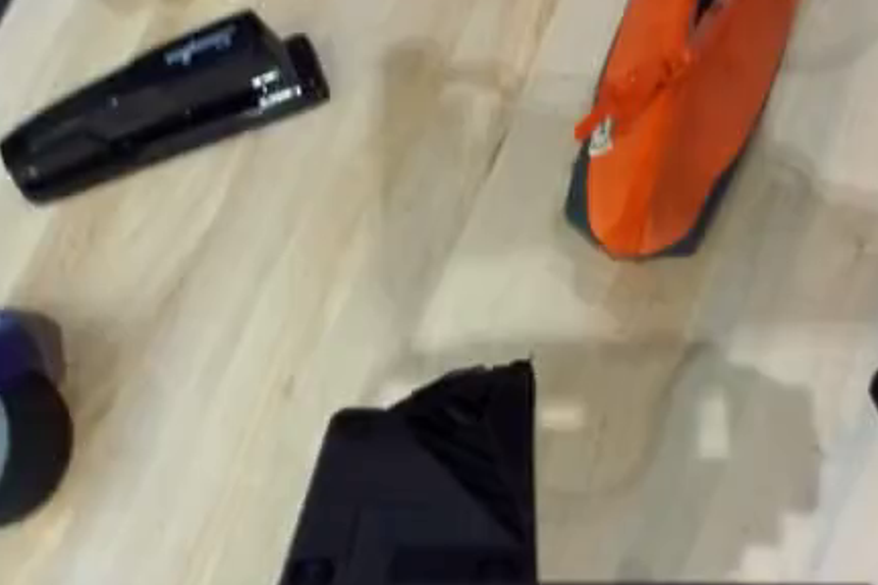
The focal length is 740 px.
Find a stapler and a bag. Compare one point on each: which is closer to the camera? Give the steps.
Stapler: pixel (166, 98), depth: about 39.0 cm
Bag: pixel (685, 82), depth: about 32.3 cm
Depths: 32.3 < 39.0
Answer: bag
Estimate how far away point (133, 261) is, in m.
0.43
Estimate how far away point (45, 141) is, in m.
0.39
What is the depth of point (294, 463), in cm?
40.6
